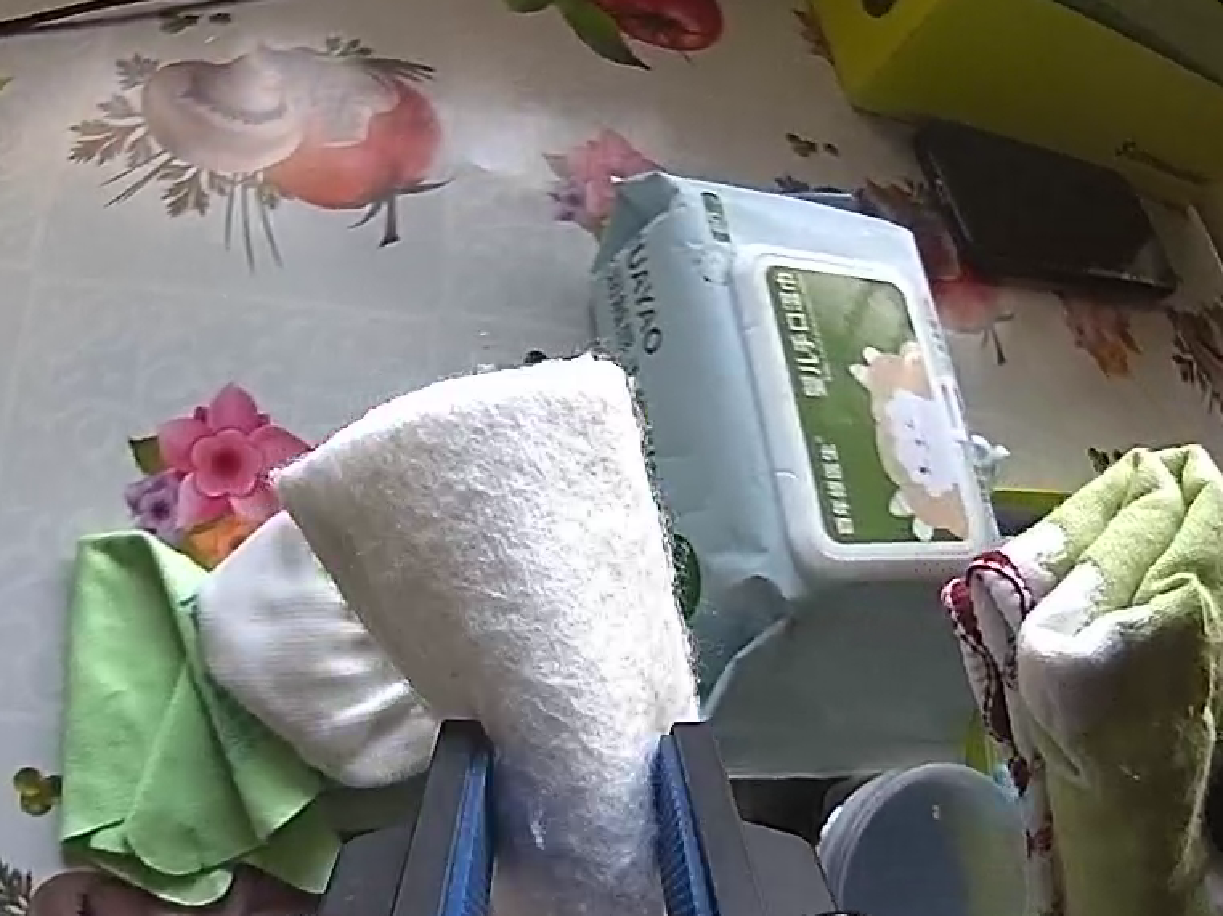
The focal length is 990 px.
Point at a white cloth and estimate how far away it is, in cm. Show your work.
Position in the image: (281, 639)
Edge pixels: (225, 558), (385, 783)
Size in pixels = sqrt((385 - 225)^2 + (783 - 558)^2) = 276 px
Actual size ≈ 6.4 cm
Depth = focal length * actual size / size in pixels = 990 * 6.4 / 276 = 23.0 cm
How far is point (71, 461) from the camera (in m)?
0.241
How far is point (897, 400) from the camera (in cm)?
25.6
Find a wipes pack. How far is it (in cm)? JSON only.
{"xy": [772, 326], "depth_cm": 25.2}
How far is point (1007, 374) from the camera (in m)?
0.376
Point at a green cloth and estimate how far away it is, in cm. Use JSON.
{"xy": [1137, 645], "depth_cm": 12.0}
